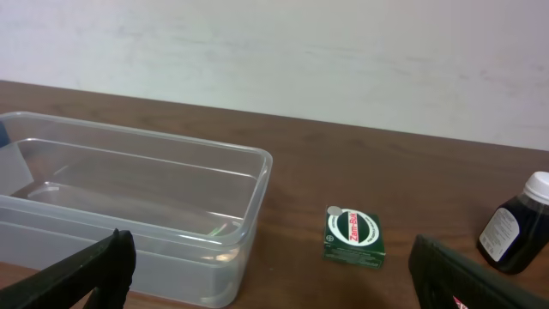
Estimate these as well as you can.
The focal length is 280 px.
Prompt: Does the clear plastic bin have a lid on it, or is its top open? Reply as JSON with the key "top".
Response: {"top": "open"}

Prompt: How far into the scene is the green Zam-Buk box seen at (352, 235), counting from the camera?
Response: Roughly 11.7 inches.

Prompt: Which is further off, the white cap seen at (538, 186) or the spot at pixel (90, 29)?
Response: The spot at pixel (90, 29) is the farther one.

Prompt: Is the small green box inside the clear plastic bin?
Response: No, the green box is on the table outside the bin.

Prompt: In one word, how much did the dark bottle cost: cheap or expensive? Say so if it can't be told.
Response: Unknown

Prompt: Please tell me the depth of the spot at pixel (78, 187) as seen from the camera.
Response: About 14.3 inches from the camera.

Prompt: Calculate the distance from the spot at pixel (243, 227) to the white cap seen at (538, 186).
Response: They're about 11.2 inches apart.

